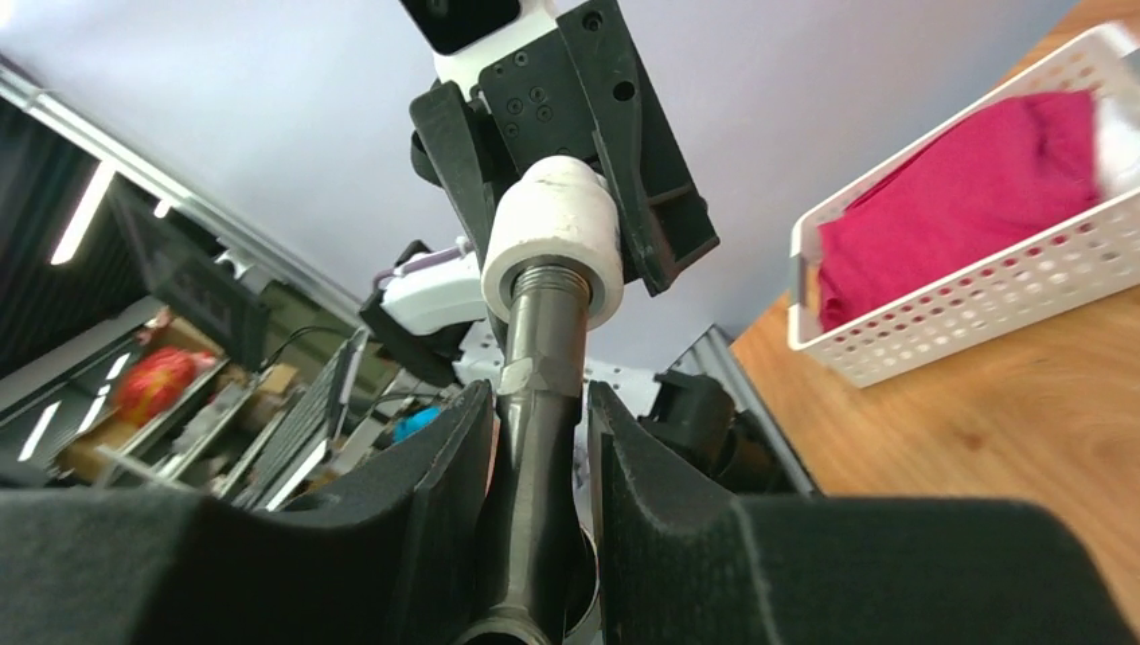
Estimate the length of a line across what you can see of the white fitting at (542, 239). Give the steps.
Actual size ≈ 3.4 cm
Endpoints: (490, 234), (619, 247)
Size in pixels = √((619 − 490)² + (247 − 234)²) = 130 px
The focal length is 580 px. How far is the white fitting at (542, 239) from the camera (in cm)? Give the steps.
Depth = focal length × actual size ÷ size in pixels = 580 × 3.4 ÷ 130 = 15.2 cm
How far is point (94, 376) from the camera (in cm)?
381.9
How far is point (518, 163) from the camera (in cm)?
22.7
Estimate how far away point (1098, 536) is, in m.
0.328
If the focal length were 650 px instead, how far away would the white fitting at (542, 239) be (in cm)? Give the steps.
Depth = focal length × actual size ÷ size in pixels = 650 × 3.4 ÷ 130 = 17.0 cm
